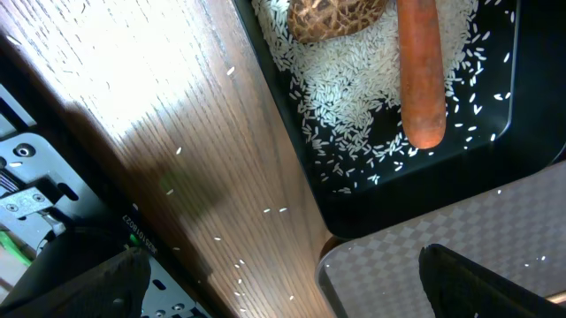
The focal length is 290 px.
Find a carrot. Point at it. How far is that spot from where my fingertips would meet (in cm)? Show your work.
Where the fingertips would meet: pixel (282, 261), depth ≈ 9.5 cm
Carrot: pixel (423, 109), depth ≈ 19.0 cm
Forward = object depth − fingertip depth = 19.0 − 9.5 = 9.5 cm
Right of the fingertips ≈ 9.2 cm
Down from the fingertips ≈ -6.7 cm
Total distance = √(forward² + right² + down²) = √(9.5² + 9.2² + (-6.7)²) = 14.8 cm
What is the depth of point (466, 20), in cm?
19.1
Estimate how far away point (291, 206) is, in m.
0.257
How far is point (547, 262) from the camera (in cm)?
35.4
